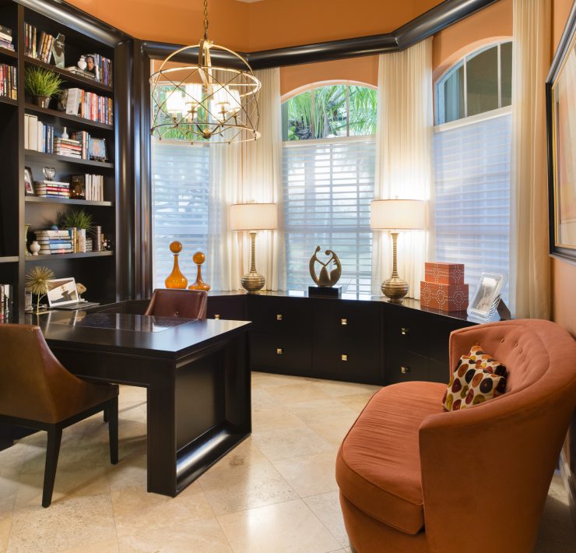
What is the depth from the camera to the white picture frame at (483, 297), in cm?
350.6
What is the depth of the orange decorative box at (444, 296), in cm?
387.3
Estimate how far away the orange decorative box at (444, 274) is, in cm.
387.5
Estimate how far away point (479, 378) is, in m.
2.352
